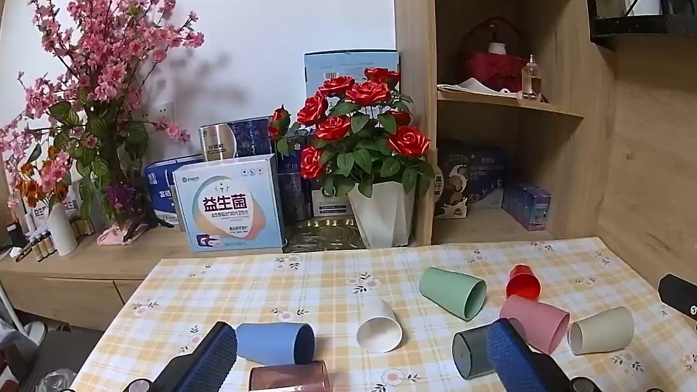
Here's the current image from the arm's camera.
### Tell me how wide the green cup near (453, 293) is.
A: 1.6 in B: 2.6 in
B

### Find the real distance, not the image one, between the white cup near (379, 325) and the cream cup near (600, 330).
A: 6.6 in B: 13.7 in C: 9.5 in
B

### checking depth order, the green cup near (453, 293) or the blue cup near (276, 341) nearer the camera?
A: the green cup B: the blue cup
B

